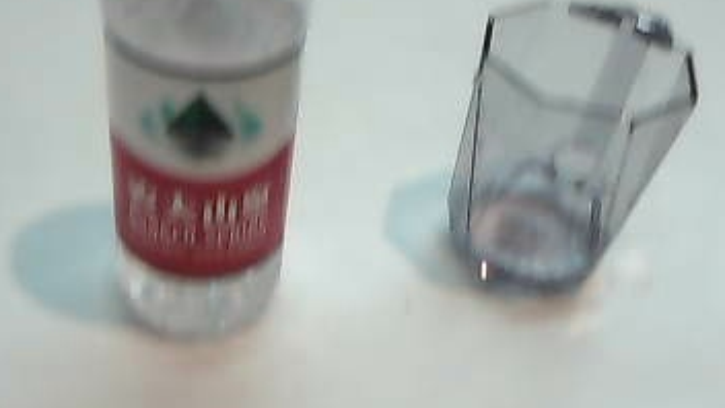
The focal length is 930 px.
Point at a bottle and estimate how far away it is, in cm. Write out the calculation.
Location: (204, 95)
Endpoints: (101, 21), (305, 21)
Apparent span = 305 - 101 = 204 px
True span ~ 5.9 cm
Depth = focal length * true span / apparent span = 930 * 5.9 / 204 = 26.9 cm
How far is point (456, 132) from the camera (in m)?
0.471
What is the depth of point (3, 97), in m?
0.455
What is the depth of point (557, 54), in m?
0.376
